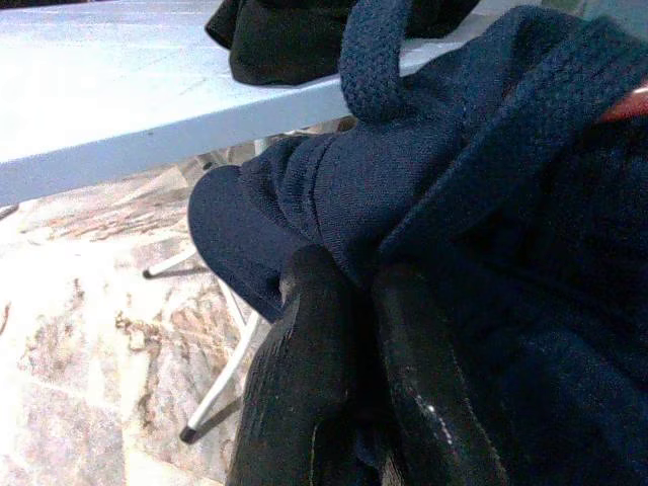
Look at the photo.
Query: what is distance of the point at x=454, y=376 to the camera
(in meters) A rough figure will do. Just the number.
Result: 0.06
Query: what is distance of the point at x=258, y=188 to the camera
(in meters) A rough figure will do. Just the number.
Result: 0.12
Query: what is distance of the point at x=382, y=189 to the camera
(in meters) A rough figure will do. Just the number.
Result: 0.08
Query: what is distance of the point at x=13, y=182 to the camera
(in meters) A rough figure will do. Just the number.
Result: 0.36
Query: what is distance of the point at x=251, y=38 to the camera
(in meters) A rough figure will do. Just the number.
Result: 0.43
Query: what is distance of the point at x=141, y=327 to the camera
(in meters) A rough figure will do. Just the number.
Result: 1.11
